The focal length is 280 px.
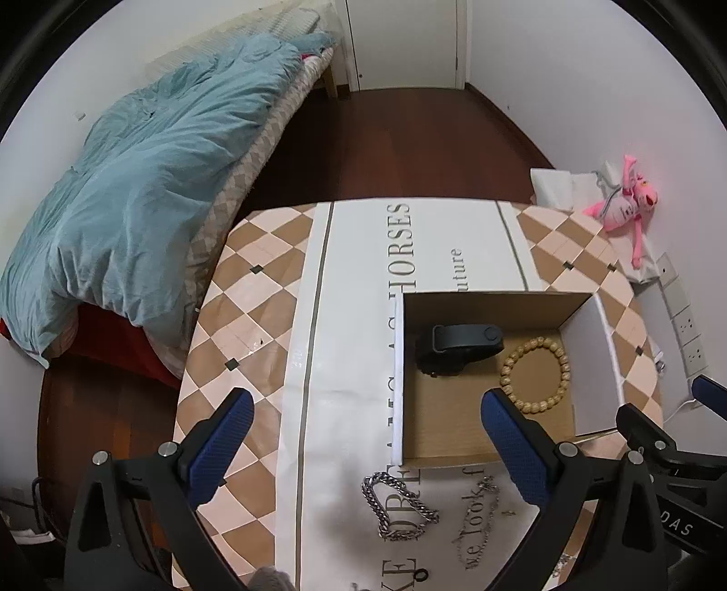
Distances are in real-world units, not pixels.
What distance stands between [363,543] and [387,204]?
37.4 centimetres

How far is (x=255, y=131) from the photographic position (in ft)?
1.603

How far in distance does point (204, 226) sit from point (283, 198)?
0.780 m

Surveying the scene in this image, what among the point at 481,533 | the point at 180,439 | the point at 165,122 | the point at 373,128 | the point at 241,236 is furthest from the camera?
the point at 373,128

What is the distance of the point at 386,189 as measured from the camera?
1.032m

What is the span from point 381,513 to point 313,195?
110.4cm

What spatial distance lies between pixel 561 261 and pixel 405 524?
13.04 inches

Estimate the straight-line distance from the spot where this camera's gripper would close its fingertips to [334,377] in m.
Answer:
0.121

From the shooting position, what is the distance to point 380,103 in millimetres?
1534

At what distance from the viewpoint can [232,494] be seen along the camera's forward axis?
0.639 ft

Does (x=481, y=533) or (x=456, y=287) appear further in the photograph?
(x=456, y=287)

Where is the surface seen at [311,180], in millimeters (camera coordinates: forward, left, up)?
(1112, 237, 563)

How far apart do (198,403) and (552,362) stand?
1.177 feet

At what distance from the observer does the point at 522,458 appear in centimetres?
7.0

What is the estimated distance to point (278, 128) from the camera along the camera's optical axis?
60.7 centimetres

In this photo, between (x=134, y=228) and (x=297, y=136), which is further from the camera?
(x=297, y=136)

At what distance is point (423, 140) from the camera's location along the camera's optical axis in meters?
1.217

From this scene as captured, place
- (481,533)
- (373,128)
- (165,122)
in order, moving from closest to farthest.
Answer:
(481,533) < (165,122) < (373,128)

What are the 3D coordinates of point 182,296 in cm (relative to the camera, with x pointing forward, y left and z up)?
(31.6, 24.5, 1.8)

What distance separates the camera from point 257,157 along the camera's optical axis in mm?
515

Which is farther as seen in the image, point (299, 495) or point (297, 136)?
point (297, 136)

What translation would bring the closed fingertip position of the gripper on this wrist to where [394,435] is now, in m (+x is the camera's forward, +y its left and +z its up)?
(0.022, -0.017, -0.040)

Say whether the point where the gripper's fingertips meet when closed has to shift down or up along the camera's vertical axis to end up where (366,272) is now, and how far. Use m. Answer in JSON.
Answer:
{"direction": "up", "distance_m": 0.074}

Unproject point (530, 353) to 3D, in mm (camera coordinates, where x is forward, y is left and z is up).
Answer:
(232, -157, -42)

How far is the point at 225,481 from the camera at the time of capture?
0.201 meters

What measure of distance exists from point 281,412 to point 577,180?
104.9 centimetres

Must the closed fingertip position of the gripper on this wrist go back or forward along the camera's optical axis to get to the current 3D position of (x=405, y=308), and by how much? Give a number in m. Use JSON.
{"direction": "forward", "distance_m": 0.080}
